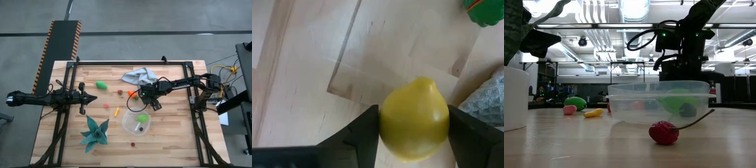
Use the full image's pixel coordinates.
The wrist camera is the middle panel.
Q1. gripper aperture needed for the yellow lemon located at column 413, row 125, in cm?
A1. 4.4

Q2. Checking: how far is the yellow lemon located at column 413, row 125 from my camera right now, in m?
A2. 0.089

